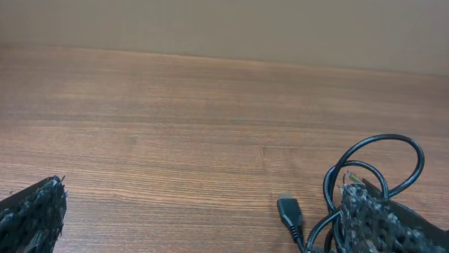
The sideways correction needed to align the end effector with the black plug is 8.0 centimeters to the right.
Projected onto the approach axis, the distance from the fingertips to the black plug comes to 13.7 centimeters.
Pointing the TCP at the black plug means moving it in the image down.
